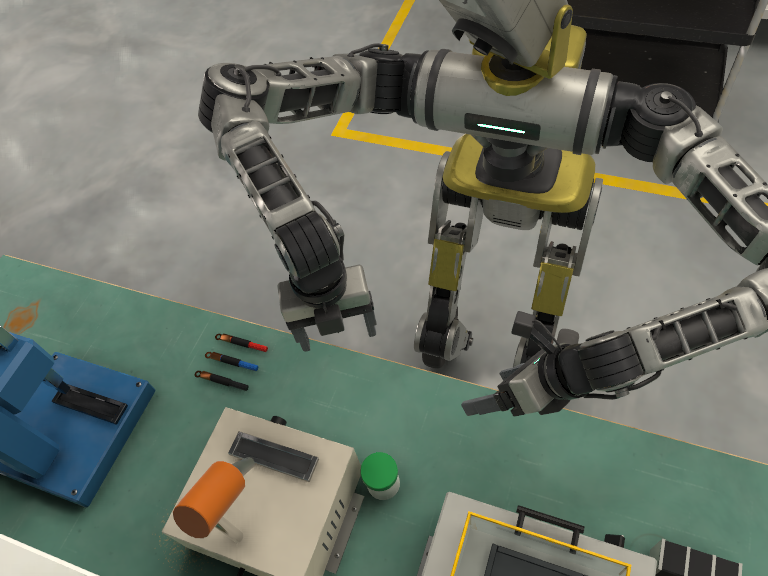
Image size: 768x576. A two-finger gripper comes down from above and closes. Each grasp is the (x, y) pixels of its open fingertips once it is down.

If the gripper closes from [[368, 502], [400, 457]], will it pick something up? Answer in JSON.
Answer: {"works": true}

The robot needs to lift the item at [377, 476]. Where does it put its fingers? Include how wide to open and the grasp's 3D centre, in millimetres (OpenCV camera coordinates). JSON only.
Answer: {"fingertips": [[378, 449], [392, 503]], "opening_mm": 88, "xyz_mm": [2, 288, 996]}

